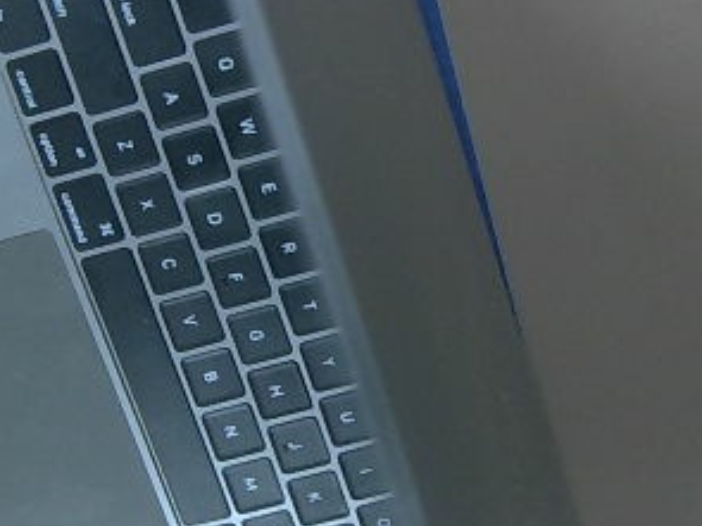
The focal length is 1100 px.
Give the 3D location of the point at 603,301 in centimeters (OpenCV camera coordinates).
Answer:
(7.6, 1.2, 32.8)

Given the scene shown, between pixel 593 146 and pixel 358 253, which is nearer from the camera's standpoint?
pixel 358 253

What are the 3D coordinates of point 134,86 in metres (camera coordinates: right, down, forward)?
(-0.058, -0.048, 0.308)

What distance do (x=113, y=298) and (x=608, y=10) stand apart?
162 millimetres

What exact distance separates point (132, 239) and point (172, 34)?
0.193 feet

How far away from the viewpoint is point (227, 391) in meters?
0.33

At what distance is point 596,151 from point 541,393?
0.07 metres

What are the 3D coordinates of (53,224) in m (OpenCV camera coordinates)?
(-0.082, -0.011, 0.324)

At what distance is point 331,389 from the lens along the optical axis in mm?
323

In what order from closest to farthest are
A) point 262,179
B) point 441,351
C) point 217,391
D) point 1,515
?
point 441,351 → point 262,179 → point 217,391 → point 1,515

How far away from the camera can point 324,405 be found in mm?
324

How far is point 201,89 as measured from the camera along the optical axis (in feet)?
1.00

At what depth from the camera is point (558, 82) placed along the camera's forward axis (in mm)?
312

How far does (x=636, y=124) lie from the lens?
309 millimetres

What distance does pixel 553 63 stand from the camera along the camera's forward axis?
0.31 m

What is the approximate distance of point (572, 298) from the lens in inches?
12.98

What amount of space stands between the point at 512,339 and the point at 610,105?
0.238 feet

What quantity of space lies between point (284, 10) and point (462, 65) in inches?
5.45

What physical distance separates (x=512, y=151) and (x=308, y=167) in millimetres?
149

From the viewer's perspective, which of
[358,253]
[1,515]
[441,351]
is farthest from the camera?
[1,515]

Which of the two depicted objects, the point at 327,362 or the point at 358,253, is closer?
the point at 358,253

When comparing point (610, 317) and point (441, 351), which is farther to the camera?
point (610, 317)

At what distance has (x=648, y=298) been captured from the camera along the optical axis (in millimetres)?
325
